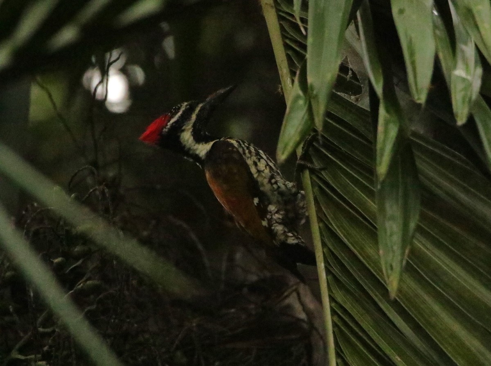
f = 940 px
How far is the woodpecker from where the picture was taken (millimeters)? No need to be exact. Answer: Approximately 738 mm.
